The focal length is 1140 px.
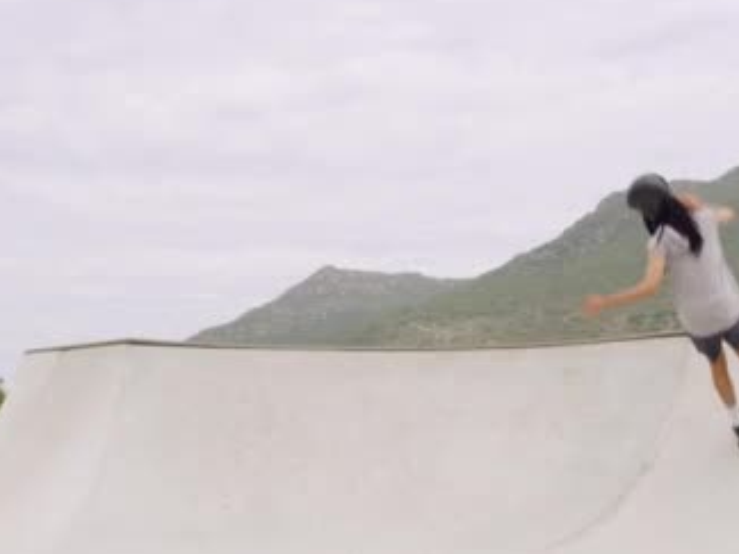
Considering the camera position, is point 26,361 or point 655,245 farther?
point 26,361

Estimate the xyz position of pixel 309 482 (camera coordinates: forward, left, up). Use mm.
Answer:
(7914, 417, -1421)

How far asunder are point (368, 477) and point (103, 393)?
206 centimetres

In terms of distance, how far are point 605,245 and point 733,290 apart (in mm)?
54018

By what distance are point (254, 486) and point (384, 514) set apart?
3.05 ft

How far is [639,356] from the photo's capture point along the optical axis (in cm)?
843

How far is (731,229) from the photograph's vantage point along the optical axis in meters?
57.6

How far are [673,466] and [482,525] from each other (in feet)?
4.28

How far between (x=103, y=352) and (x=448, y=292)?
53669mm

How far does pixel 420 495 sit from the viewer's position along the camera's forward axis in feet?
25.6

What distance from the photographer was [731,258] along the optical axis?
5341 centimetres

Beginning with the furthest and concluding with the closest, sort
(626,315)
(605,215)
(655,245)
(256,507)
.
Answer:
(605,215), (626,315), (256,507), (655,245)

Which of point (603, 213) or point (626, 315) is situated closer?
point (626, 315)

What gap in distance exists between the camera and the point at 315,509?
7.65 m

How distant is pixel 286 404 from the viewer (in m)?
8.58

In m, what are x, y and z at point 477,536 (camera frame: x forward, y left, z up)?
(7.23, -0.69, -1.66)

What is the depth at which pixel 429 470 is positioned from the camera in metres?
8.06

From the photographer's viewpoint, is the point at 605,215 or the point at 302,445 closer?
the point at 302,445

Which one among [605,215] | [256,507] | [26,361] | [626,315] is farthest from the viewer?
[605,215]

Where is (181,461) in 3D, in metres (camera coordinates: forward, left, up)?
(7.99, 1.31, -1.29)

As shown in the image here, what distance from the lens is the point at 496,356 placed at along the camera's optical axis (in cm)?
899

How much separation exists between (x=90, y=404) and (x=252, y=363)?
4.04ft

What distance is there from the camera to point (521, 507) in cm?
757
